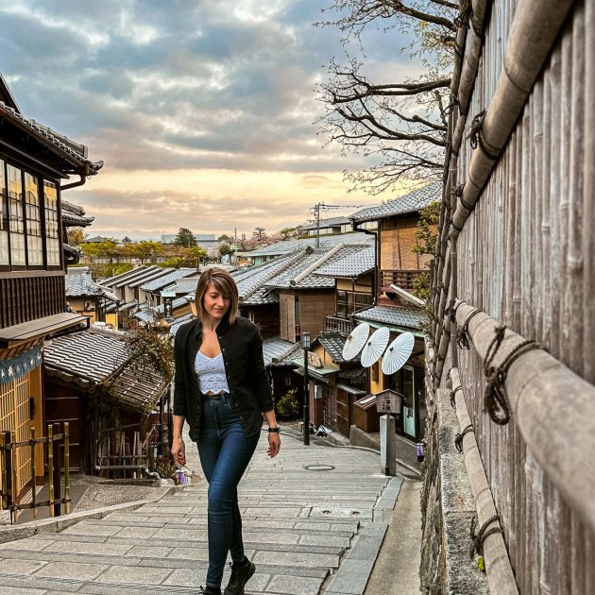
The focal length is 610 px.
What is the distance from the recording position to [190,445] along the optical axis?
22.1 meters

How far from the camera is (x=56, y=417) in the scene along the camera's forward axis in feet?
41.1

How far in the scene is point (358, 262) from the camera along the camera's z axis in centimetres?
2825

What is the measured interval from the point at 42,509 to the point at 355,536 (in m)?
6.00

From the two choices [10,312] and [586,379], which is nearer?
[586,379]

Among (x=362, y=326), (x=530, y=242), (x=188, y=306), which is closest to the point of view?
(x=530, y=242)

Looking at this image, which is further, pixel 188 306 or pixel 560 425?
pixel 188 306

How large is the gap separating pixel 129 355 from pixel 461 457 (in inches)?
458

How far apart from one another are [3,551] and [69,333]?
1291 centimetres

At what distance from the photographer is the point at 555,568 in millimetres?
1516

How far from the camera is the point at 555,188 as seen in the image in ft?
4.99

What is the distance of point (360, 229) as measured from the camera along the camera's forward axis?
24.7m

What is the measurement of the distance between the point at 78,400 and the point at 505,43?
473 inches

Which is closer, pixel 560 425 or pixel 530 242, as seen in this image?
pixel 560 425

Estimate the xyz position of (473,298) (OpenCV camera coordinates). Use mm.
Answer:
(1117, 9, 3890)

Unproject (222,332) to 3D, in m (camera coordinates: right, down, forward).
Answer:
(-0.49, 0.23, 3.99)

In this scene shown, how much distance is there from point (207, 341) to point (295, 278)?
28.0 m

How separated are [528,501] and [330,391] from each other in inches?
1006

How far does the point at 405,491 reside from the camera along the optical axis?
10.2m

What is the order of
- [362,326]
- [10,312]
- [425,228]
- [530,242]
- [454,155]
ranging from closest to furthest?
[530,242] < [454,155] < [10,312] < [425,228] < [362,326]

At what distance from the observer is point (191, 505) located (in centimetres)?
873

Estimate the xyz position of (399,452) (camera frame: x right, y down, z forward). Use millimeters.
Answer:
(3047, 4619, 18264)

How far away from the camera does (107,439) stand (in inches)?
512
